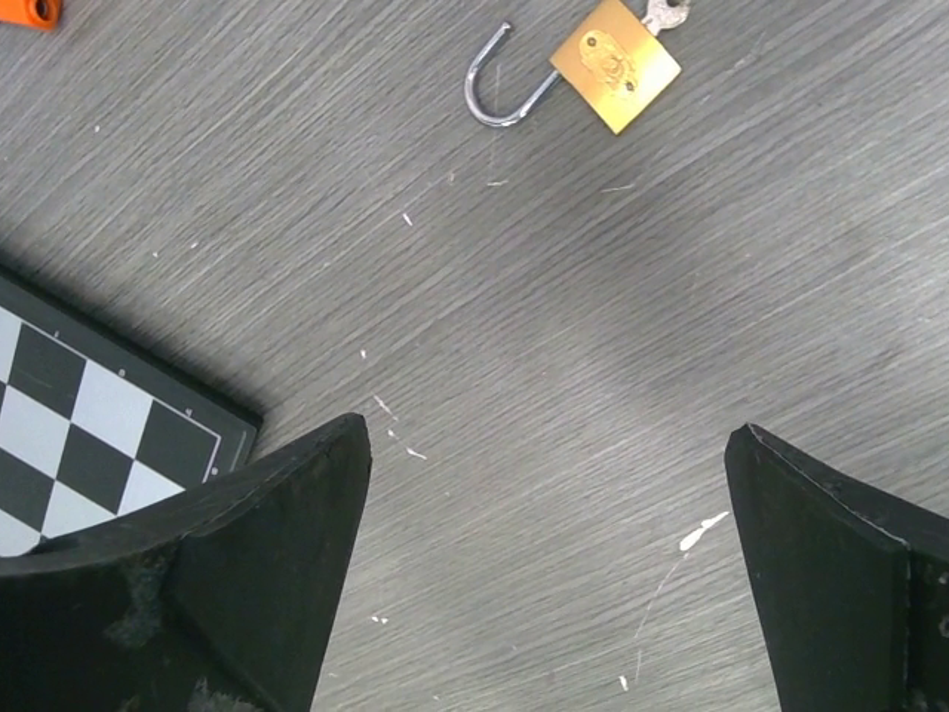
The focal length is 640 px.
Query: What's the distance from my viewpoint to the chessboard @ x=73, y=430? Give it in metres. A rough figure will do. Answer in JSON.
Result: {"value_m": 0.30}
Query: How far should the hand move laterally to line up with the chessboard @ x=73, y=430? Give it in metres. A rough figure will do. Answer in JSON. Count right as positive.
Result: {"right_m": -0.23}
